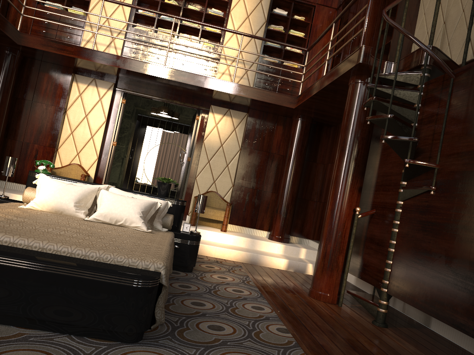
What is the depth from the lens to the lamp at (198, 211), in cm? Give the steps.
Edge pixels: (202, 194), (194, 233)
Actual size parallel to the image plane ~ 39.7 cm
Size in the image = sqrt((202 - 194)**2 + (233 - 194)**2) = 40 px
Focal length ~ 410 px
Distance from the camera = focal length * actual size / size in the image = 410 * 39.7 / 40 = 406.9 cm
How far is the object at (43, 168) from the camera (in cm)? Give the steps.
Edge pixels: (34, 165), (54, 165)
Actual size parallel to the image plane ~ 19.7 cm
Size in the image = 54 - 34 = 20 px
Distance from the camera = focal length * actual size / size in the image = 410 * 19.7 / 20 = 403.9 cm
